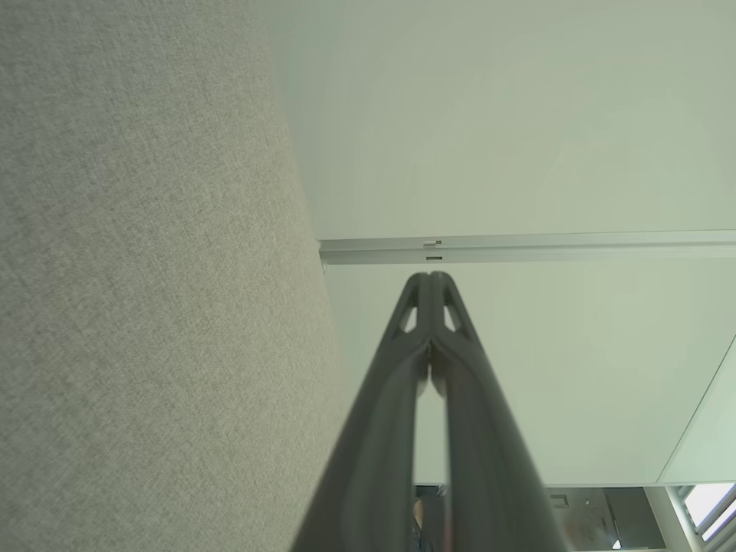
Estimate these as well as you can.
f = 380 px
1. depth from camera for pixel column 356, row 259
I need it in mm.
826 mm
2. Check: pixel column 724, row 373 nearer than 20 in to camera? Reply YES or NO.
NO
